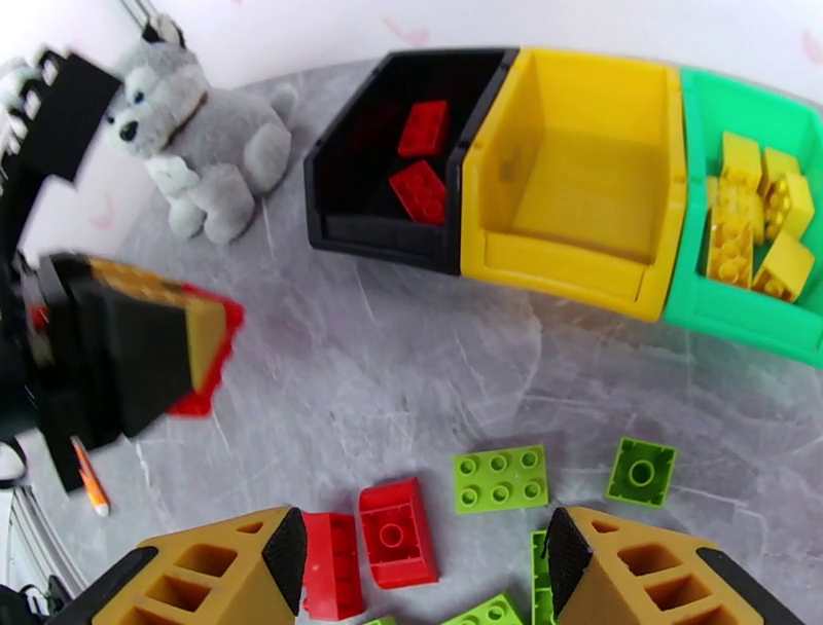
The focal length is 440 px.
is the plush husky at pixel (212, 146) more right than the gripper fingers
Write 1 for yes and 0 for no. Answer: 0
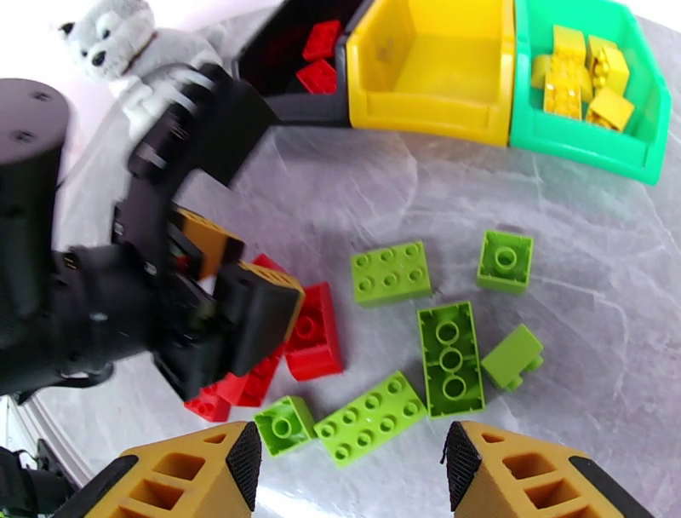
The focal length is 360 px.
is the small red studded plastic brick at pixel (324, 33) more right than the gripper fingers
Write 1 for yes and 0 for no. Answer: 0
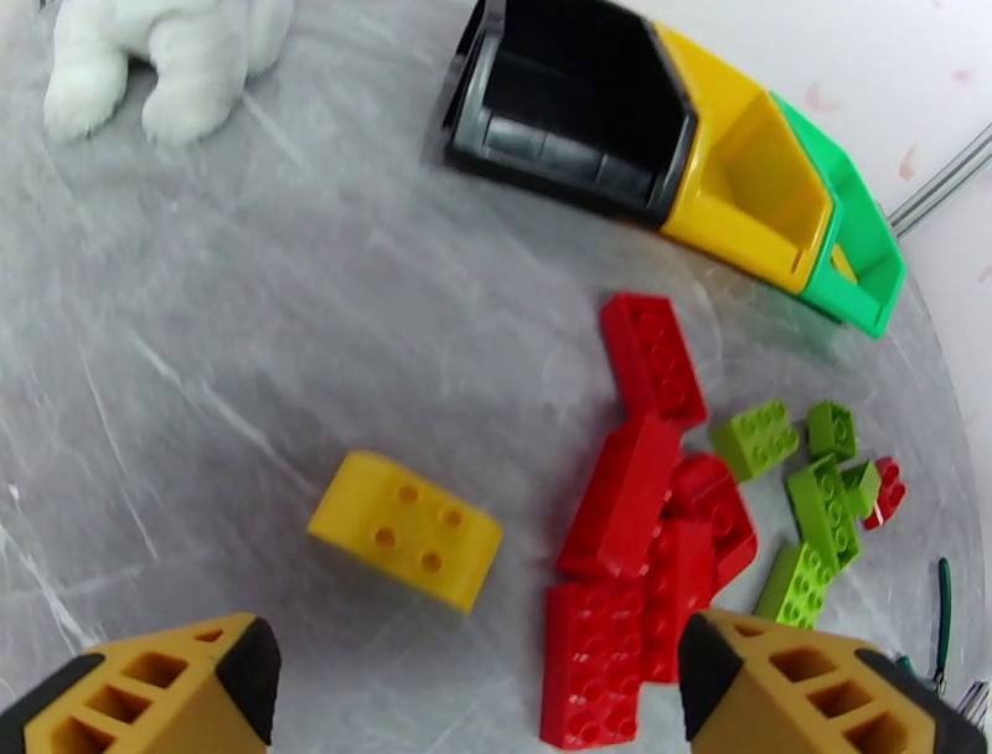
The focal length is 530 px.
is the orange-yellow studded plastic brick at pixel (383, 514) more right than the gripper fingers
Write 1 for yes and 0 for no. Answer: 0
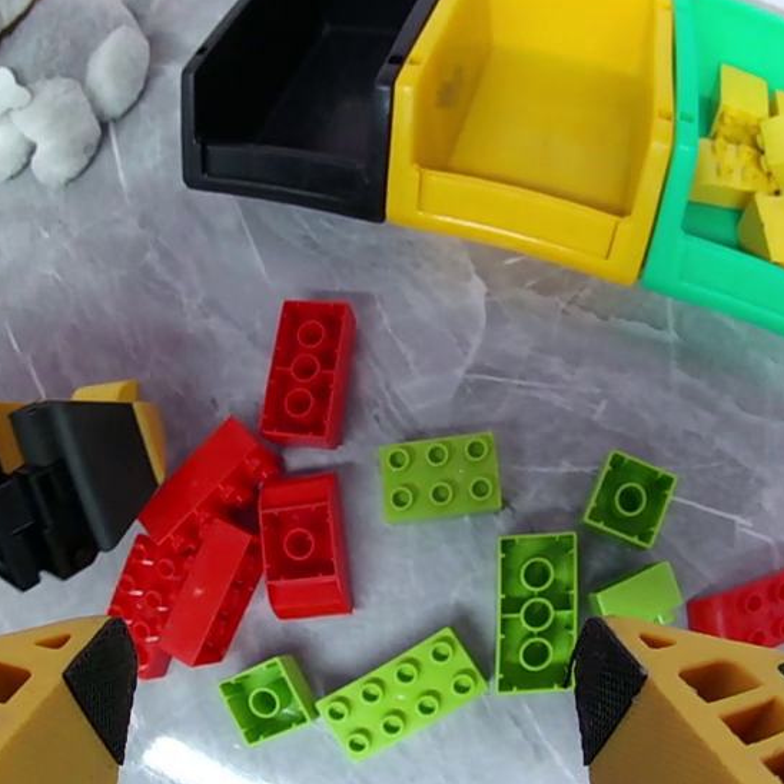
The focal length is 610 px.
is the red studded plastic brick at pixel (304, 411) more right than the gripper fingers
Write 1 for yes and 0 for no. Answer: 0
